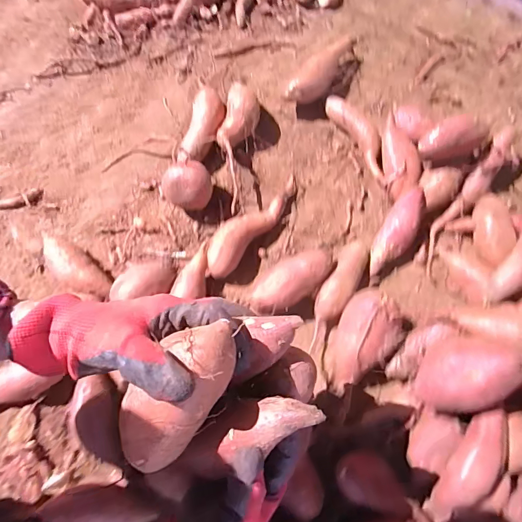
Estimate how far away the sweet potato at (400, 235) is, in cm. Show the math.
Edge pixels: (421, 187), (369, 285)
Actual size ≈ 16.1 cm
Apparent size = √((421 - 369)² + (285 - 187)²) = 111 px
Focal length ≈ 400 px
Depth = focal length · actual size / apparent size = 400 · 16.1 / 111 = 58.0 cm
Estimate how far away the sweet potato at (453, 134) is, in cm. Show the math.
Edge pixels: (418, 144), (489, 130)
Actual size ≈ 10.6 cm
Apparent size = √((489 - 418)² + (144 - 130)²) = 72 px
Depth = focal length · actual size / apparent size = 400 · 10.6 / 72 = 58.9 cm
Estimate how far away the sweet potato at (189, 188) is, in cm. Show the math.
Edge pixels: (159, 186), (213, 186)
Actual size ≈ 7.9 cm
Apparent size = 213 - 159 = 54 px
Depth = focal length · actual size / apparent size = 400 · 7.9 / 54 = 58.5 cm
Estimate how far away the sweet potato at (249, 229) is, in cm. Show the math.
Edge pixels: (294, 178), (205, 274)
Actual size ≈ 19.3 cm
Apparent size = √((294 - 205)² + (274 - 178)²) = 131 px
Depth = focal length · actual size / apparent size = 400 · 19.3 / 131 = 58.9 cm
